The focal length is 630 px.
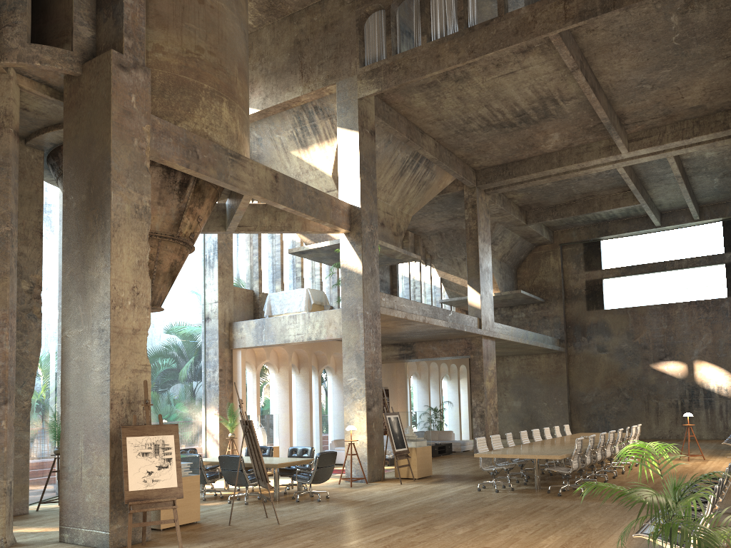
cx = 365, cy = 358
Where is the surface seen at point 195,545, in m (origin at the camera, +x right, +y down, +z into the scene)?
(-2.14, 2.36, 7.93)

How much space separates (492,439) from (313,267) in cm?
985

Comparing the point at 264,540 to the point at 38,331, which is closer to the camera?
the point at 264,540

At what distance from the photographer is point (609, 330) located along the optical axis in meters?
27.3

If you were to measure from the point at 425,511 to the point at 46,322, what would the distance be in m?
42.5

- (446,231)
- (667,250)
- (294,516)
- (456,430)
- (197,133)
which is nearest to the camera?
(294,516)

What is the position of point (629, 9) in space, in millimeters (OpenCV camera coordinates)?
(5214, -6887, 12368)

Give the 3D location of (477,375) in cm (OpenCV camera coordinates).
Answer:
(363, 55, 2036)

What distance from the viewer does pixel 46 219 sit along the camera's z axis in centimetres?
4554

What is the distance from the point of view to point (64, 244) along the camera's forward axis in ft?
28.3

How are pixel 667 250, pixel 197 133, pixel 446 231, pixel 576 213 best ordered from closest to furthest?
1. pixel 197 133
2. pixel 576 213
3. pixel 446 231
4. pixel 667 250

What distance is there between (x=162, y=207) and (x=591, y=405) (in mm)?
21708

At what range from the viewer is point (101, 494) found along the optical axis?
26.0ft

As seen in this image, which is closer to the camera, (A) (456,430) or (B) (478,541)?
(B) (478,541)

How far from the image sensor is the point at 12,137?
8.52 metres

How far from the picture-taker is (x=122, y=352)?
810cm

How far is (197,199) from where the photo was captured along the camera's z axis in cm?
1170

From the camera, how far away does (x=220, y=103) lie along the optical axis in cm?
1122

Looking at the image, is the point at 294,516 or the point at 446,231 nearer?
the point at 294,516

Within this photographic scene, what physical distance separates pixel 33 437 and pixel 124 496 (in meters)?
39.0

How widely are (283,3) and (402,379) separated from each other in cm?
1350

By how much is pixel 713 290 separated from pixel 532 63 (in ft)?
141

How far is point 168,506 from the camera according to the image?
7.64 metres
